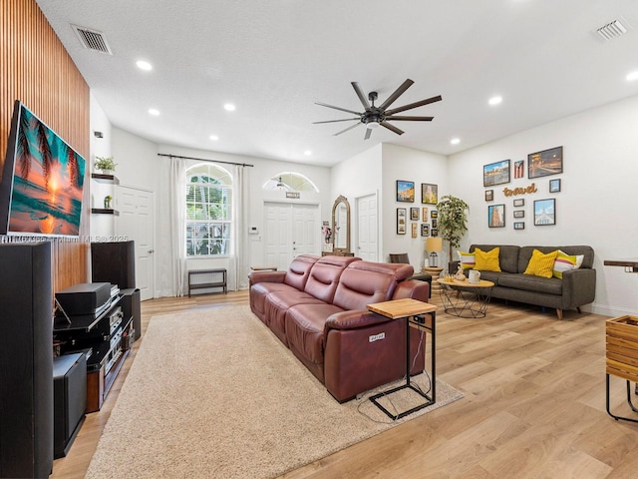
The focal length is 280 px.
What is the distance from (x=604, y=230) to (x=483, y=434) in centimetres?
434

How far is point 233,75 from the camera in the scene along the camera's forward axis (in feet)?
10.9

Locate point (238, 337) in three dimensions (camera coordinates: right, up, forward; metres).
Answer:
(-0.97, -1.19, 3.33)

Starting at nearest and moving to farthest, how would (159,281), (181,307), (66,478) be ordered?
(66,478) < (181,307) < (159,281)

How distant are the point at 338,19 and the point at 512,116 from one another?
143 inches

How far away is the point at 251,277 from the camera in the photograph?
14.2ft

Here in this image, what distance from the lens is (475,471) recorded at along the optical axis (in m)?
1.43

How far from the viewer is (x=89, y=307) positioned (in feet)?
6.79

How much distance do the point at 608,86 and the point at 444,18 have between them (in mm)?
2914

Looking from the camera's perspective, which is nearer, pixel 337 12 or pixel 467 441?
pixel 467 441

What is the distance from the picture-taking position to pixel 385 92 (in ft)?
12.2

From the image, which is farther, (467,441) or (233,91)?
(233,91)

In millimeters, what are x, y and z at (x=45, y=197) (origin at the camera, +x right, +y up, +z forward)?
(-2124, 329, 2135)

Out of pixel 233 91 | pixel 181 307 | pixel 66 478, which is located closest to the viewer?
pixel 66 478

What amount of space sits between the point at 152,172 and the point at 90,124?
194 cm

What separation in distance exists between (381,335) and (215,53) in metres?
3.23

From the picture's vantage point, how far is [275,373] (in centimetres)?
245

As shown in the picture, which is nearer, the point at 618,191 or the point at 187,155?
the point at 618,191

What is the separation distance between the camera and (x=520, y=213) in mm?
5227

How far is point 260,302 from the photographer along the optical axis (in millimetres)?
3699

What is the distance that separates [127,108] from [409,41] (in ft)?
13.3

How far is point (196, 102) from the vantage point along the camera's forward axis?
157 inches

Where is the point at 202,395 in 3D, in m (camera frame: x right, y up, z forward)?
(-0.89, -1.20, 2.12)
